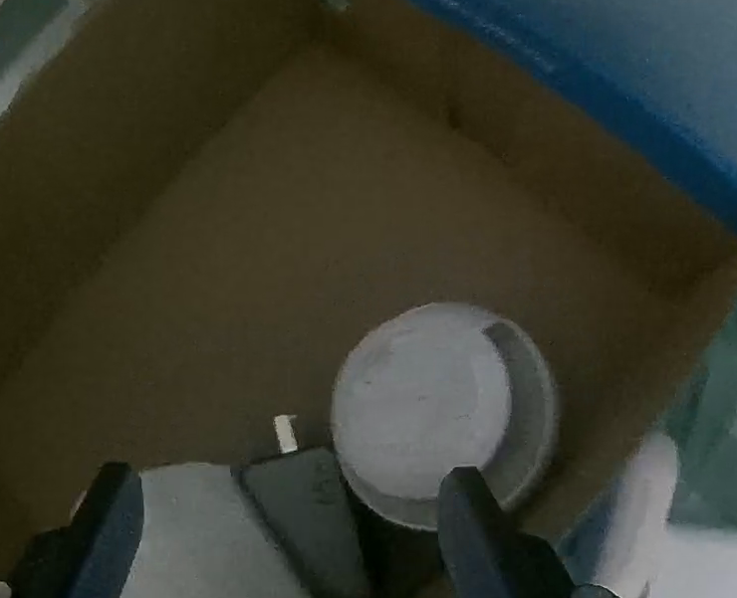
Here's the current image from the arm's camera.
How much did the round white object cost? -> Can't tell from the photo.
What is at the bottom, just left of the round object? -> It's a dark grey, flat-faced rectangular object with a small pale piece sticking out of its top.
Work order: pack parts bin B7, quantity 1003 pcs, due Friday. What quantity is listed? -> 1003 pcs
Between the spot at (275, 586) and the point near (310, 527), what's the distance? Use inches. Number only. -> 1.0
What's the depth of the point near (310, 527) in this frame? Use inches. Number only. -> 8.3
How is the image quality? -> The photo is dim and rather blurry.
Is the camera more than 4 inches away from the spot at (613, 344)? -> Yes.
